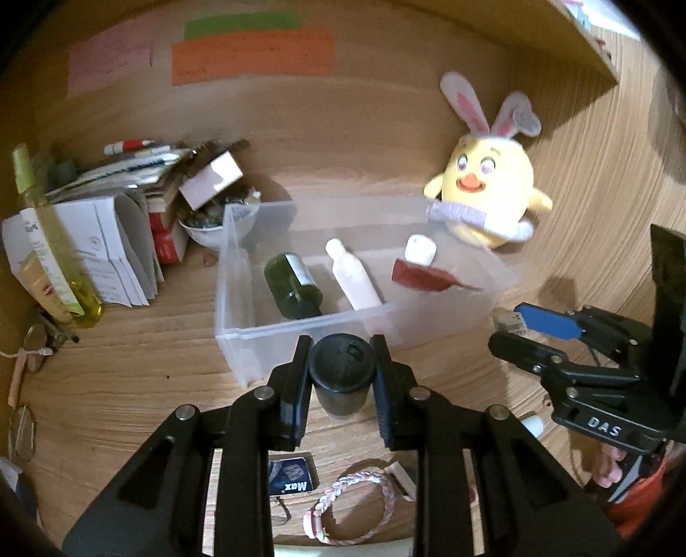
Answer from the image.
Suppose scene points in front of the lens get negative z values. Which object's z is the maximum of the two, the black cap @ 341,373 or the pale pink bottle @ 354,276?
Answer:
the black cap
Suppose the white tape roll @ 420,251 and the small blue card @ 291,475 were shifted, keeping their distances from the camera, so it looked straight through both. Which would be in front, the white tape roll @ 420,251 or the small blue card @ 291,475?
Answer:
the small blue card
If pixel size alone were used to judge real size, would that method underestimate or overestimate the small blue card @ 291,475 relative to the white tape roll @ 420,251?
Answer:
overestimate
